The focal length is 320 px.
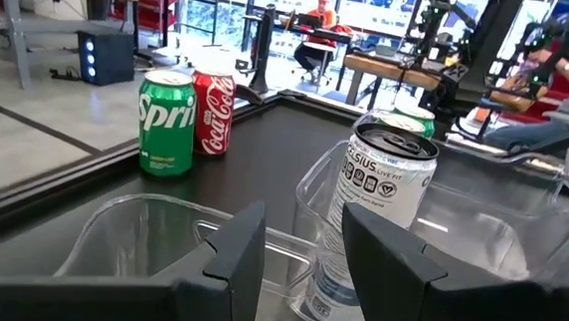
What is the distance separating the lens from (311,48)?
4263mm

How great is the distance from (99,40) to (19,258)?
13.067 feet

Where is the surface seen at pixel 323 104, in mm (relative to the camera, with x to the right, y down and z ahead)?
(108, -155, 892)

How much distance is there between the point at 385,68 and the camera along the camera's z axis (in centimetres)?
234.9

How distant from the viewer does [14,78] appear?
350.8 centimetres

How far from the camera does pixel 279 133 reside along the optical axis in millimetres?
659

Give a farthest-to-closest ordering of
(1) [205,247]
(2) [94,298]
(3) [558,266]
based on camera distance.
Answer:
(3) [558,266] > (1) [205,247] > (2) [94,298]

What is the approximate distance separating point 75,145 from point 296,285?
8.762ft

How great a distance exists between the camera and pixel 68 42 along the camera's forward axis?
4.191 metres

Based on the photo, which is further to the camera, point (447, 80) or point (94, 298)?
point (447, 80)

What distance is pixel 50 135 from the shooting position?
247.7cm

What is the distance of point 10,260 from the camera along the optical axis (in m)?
0.276

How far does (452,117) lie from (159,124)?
57.5cm

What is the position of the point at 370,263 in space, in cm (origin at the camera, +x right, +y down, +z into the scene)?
(2.2, 2.6, 8.2)

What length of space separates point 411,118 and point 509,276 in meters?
0.220

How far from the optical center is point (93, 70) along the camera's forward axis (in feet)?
11.918

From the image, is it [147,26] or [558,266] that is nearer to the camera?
[558,266]

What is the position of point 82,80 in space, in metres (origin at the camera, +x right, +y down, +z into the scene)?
(-2.453, -0.970, 3.811)

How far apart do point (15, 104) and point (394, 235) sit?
383.3 centimetres

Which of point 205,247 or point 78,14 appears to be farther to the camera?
point 78,14

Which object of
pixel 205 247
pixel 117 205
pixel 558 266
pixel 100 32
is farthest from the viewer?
pixel 100 32

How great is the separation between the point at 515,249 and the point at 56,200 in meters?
0.560

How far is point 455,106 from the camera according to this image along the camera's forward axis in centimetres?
65.5
